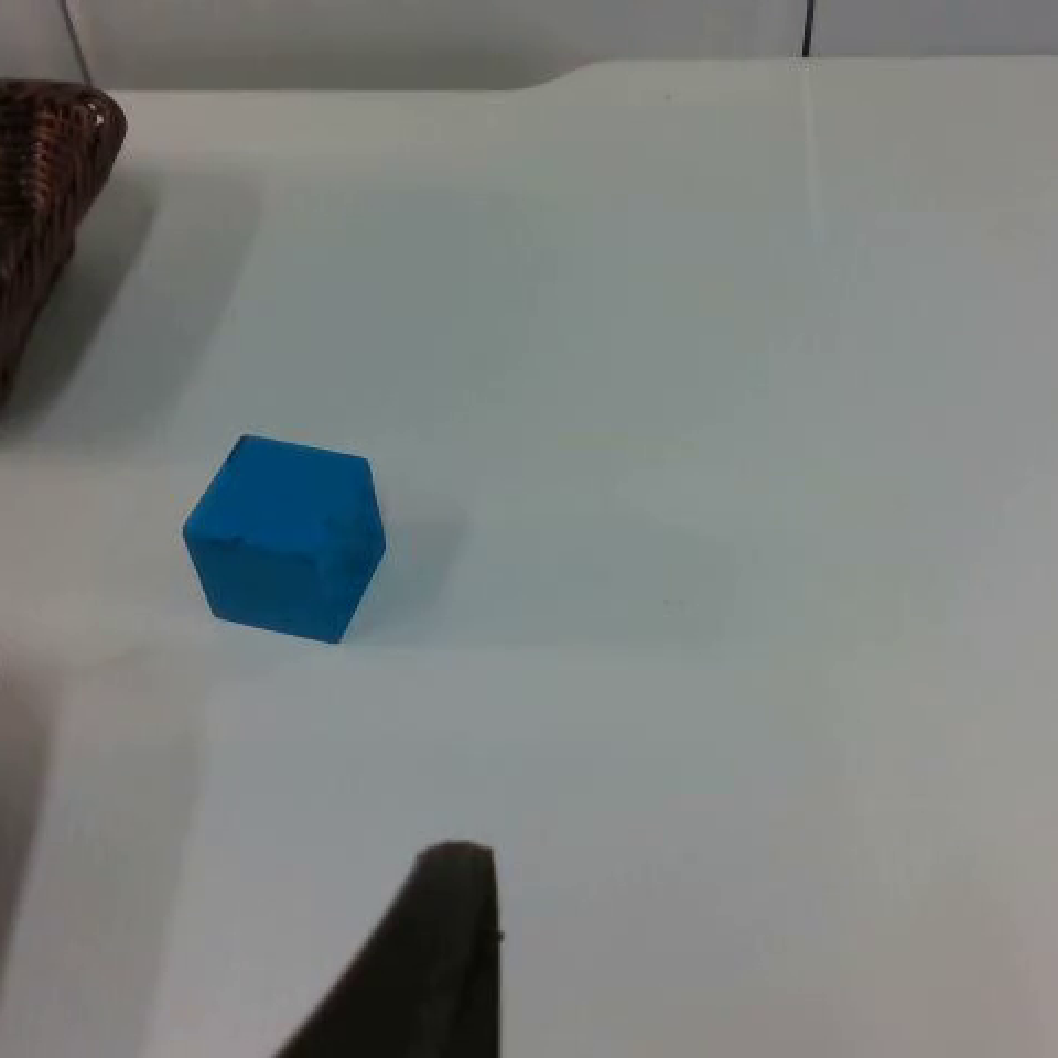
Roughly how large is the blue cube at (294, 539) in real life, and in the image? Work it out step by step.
Physical size ≈ 7.4 cm
Endpoints: (188, 517), (382, 558)
Apparent size = sqrt((382 - 188)^2 + (558 - 517)^2) = 198 px
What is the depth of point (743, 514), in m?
0.513
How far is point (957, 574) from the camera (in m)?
0.490
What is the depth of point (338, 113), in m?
0.704
